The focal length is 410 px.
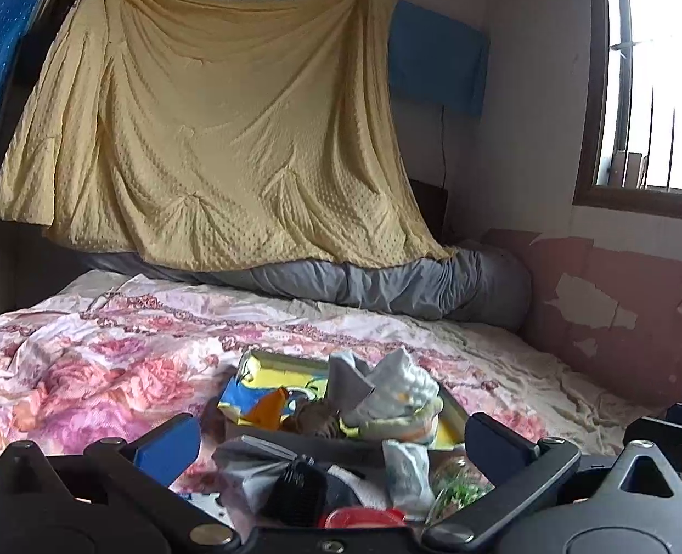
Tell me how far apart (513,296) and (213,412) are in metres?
1.27

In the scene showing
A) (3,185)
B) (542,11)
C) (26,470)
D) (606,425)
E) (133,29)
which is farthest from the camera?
(542,11)

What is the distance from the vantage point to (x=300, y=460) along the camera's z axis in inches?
14.50

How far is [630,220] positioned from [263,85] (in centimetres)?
145.6

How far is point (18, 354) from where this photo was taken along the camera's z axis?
0.47 m

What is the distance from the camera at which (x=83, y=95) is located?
1.09m

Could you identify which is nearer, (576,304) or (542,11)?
(576,304)

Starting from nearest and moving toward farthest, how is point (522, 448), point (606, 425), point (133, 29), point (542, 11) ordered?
point (522, 448)
point (606, 425)
point (133, 29)
point (542, 11)

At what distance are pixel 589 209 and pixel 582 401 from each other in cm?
78.2

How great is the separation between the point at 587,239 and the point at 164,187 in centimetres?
144.4

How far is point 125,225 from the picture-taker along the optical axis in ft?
3.76

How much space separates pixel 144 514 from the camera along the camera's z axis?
0.196 feet

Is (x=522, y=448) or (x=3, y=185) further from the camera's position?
(x=3, y=185)

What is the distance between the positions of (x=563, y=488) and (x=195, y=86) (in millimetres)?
1686

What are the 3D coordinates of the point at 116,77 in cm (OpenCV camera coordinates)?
(-80.7, -75.5, 121.0)

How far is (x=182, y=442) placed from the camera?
0.11m

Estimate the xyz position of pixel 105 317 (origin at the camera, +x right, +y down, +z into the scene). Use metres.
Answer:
(-0.465, 0.071, 0.713)

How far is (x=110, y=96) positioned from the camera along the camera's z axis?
1.20 m

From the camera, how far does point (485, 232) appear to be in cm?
186.4

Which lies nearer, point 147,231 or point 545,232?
point 147,231

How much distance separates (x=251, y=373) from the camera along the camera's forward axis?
634mm

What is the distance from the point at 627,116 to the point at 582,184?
1.132 ft

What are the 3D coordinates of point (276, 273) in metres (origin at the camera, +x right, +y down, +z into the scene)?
(-0.197, -0.010, 1.261)
